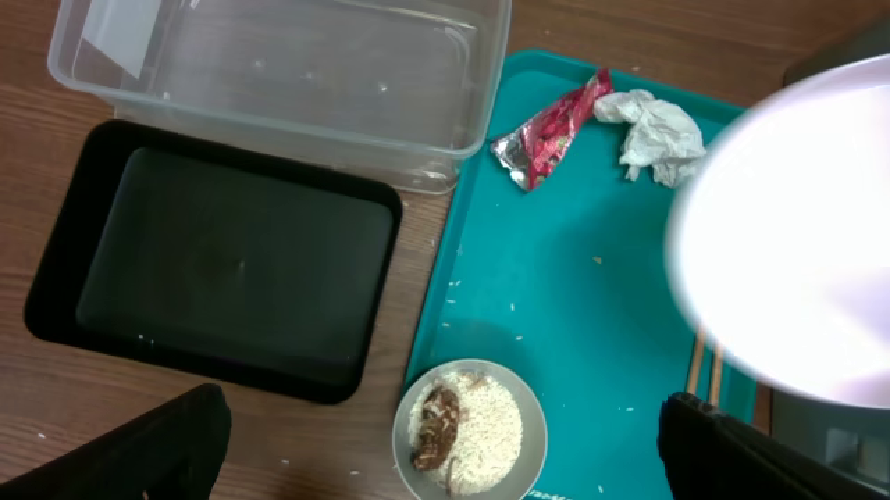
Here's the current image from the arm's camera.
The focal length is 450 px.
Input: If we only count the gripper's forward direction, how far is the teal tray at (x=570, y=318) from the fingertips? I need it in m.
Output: Estimated 0.270 meters.
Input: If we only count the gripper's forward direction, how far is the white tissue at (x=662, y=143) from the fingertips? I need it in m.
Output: Estimated 0.332 meters.
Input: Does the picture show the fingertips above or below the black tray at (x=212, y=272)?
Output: In the picture, the fingertips are below the black tray at (x=212, y=272).
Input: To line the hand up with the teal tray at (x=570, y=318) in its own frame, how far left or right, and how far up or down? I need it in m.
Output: Shift 0.112 meters right and 0.162 meters down.
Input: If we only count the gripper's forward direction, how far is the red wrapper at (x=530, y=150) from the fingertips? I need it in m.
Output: Estimated 0.331 meters.
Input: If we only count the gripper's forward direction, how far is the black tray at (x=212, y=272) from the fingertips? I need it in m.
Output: Estimated 0.275 meters.
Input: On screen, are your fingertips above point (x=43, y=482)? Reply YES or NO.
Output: YES.
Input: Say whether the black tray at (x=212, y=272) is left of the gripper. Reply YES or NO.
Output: YES
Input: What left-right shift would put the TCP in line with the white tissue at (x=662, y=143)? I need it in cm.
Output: It comes to 19.3 centimeters right.
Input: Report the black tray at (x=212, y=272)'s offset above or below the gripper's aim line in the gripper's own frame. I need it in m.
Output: You'd move 0.118 meters down.
